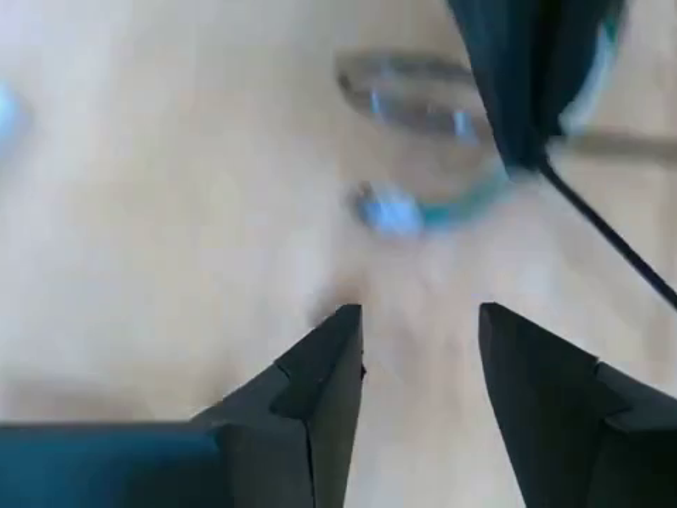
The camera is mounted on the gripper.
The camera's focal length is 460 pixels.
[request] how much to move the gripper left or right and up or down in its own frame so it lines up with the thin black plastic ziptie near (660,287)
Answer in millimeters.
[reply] right 102 millimeters and down 21 millimeters
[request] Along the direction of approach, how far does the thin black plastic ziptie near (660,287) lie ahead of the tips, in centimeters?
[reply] 6.9 centimeters
